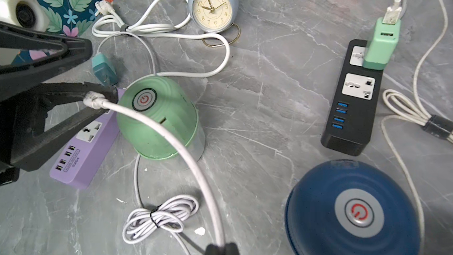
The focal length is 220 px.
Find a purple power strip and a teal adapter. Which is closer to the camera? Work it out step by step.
Purple power strip: pixel (79, 160), depth ≈ 32.7 cm
Teal adapter: pixel (381, 47), depth ≈ 26.5 cm
Comparison: 26.5 < 32.7
Answer: teal adapter
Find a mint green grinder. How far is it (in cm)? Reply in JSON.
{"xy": [156, 96], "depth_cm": 24.1}
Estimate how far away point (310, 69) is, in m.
0.35
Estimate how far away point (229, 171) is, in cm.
30.2
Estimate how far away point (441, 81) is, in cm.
29.6
